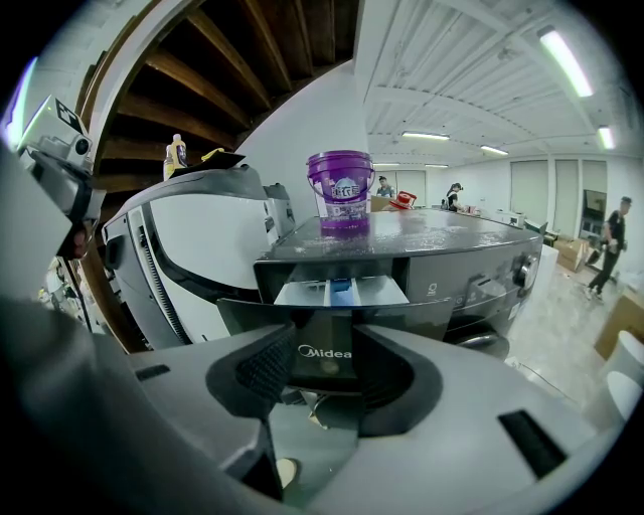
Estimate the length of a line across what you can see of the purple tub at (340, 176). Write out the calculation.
Real span ≈ 13.2 cm
Edge pixels: (315, 191), (369, 187)
Apparent span = sqrt((369 - 315)^2 + (191 - 187)^2) = 54 px
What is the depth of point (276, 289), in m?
0.225
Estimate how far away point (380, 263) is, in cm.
18.3
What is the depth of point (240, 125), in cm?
112.5
